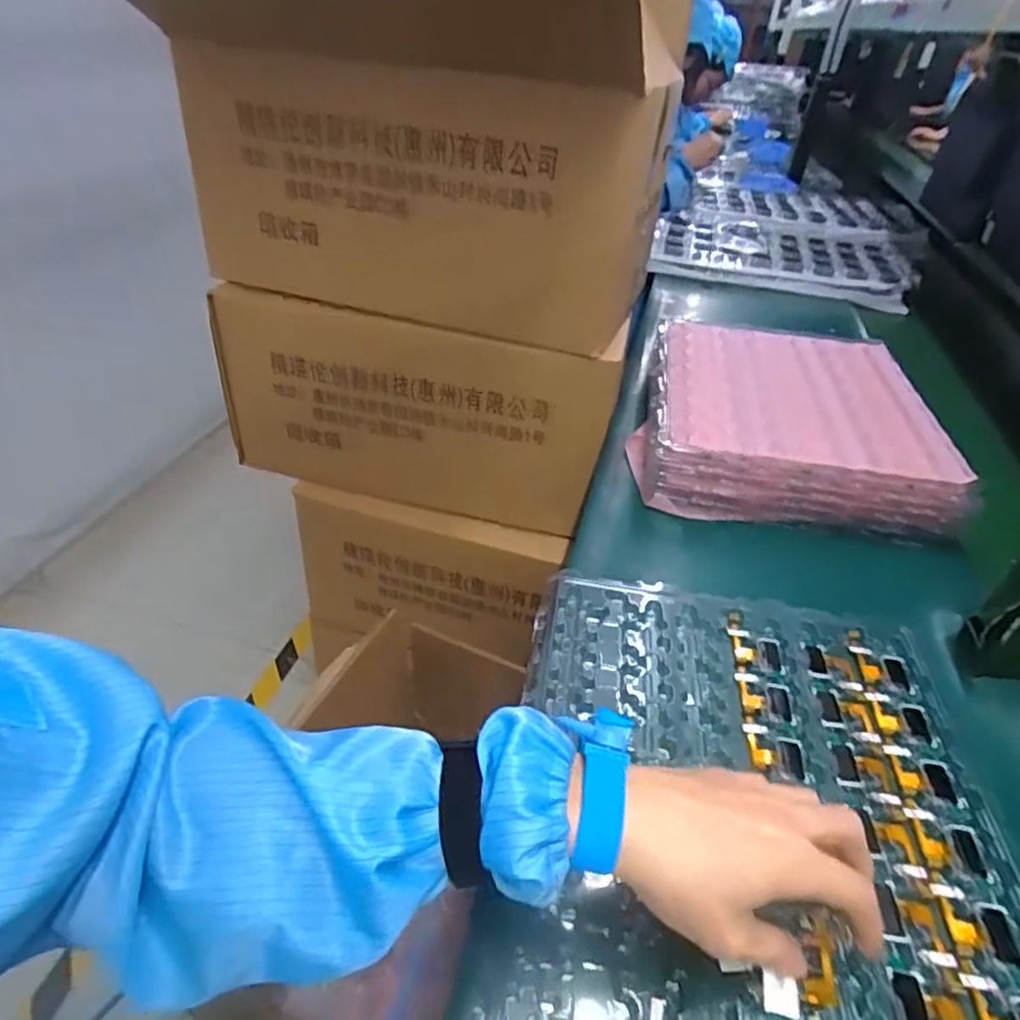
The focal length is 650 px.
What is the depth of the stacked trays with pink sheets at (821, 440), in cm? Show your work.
Edge pixels: (624, 444), (976, 482)
Actual size ≈ 40.9 cm
Size in the image = √((976 − 624)² + (482 − 444)²) = 354 px
Depth = focal length × actual size ÷ size in the image = 650 × 40.9 ÷ 354 = 75.1 cm
